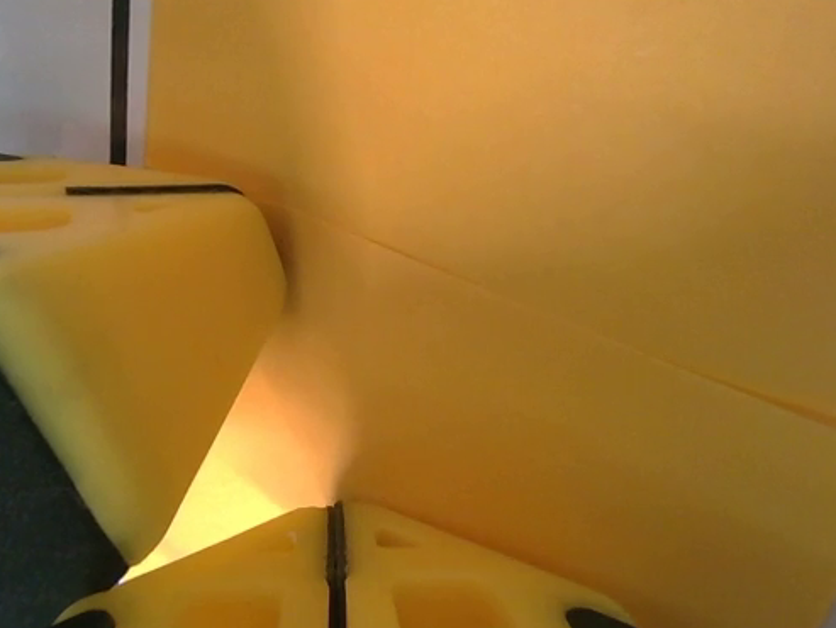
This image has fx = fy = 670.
lateral offset of the paper at (545, 134) from the gripper fingers (centimeters)? Round it.

right by 2cm

In the wrist-mounted camera's frame, is an up or a down shift needed to point at the paper at (545, 134)?

up

